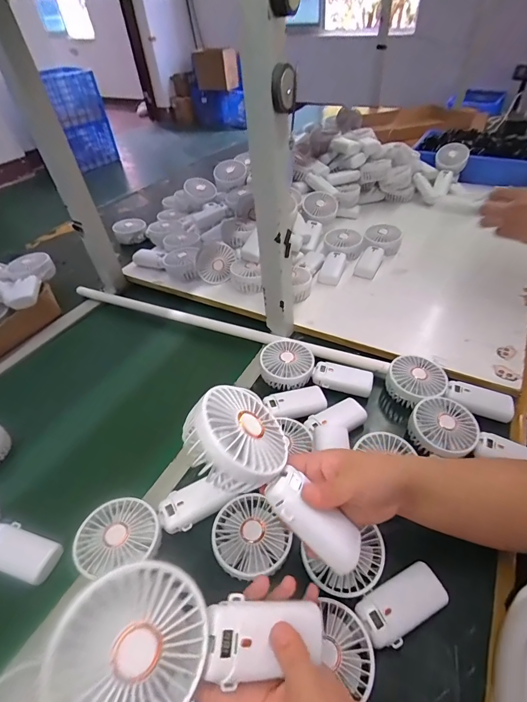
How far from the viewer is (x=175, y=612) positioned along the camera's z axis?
0.218m

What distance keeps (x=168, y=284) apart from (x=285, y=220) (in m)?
0.370

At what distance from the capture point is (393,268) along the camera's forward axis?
77.5 centimetres

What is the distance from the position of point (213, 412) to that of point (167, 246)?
66.6cm

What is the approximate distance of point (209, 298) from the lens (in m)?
0.751

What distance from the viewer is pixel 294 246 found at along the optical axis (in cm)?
77.6

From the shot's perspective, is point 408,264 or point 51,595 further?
point 408,264

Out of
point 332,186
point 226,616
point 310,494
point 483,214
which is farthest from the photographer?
point 332,186

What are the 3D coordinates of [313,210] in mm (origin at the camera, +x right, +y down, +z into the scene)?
(123, -332, 852)

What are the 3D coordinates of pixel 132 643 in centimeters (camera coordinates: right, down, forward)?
(-7.4, 16.7, 19.8)

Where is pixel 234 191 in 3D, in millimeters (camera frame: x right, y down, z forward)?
(-68, -399, 909)

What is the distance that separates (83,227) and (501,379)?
2.661ft

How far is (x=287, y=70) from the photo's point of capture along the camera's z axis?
0.395 metres

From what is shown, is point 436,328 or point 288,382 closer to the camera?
point 288,382

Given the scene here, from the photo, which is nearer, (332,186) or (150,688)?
(150,688)

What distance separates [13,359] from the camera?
28.02 inches

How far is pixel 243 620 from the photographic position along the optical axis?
239mm

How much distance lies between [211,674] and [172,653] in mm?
38

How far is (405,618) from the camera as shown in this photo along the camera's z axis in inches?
13.05

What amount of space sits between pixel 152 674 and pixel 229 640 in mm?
54

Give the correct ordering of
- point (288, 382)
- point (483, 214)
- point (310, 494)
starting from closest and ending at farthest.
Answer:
point (310, 494) < point (288, 382) < point (483, 214)

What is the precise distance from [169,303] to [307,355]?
13.17 inches

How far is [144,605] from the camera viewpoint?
0.211 meters
